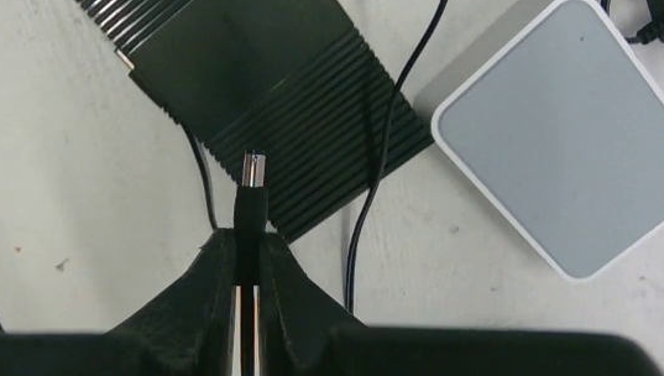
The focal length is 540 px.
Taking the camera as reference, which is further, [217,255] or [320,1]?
[320,1]

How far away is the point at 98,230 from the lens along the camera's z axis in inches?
8.44

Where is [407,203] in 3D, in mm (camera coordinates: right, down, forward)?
(31, 6, 232)

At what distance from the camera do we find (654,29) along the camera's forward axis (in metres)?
0.200

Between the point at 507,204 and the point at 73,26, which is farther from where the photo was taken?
the point at 507,204

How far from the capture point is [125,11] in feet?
0.525

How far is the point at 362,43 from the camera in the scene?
0.178m

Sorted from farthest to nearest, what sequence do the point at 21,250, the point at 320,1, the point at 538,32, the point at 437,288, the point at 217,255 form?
the point at 437,288, the point at 21,250, the point at 538,32, the point at 320,1, the point at 217,255

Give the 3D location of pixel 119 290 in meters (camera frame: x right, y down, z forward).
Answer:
(-0.094, 0.045, 0.226)

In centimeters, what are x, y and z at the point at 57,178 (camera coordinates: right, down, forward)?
(-11.0, -0.4, 20.3)

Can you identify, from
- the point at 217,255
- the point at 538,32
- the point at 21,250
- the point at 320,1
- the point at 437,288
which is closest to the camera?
the point at 217,255

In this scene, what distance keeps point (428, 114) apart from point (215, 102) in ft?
0.251

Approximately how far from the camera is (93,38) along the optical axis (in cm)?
18.6

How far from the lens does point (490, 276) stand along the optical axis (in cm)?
25.4

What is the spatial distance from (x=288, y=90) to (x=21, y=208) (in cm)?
12.3

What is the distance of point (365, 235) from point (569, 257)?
8.0cm

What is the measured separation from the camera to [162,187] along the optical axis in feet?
0.695

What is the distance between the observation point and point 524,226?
0.219 metres

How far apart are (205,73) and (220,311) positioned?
0.326 feet

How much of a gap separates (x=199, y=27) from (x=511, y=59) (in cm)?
10.6

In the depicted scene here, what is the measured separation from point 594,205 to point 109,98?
190 millimetres

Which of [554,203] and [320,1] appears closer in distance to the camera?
[320,1]

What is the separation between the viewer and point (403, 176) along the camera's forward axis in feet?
0.746
